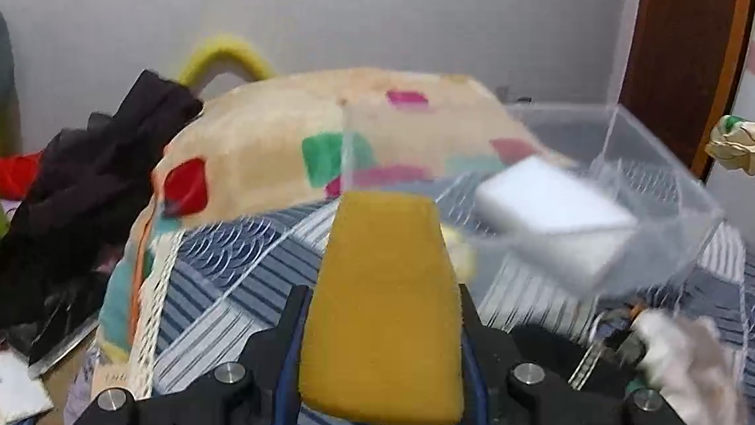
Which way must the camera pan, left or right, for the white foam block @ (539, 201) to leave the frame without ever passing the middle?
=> left
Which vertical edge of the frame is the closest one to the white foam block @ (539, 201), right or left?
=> right
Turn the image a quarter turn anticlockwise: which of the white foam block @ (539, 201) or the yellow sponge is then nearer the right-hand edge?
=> the yellow sponge
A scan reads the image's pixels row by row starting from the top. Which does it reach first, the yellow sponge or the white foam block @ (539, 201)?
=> the white foam block
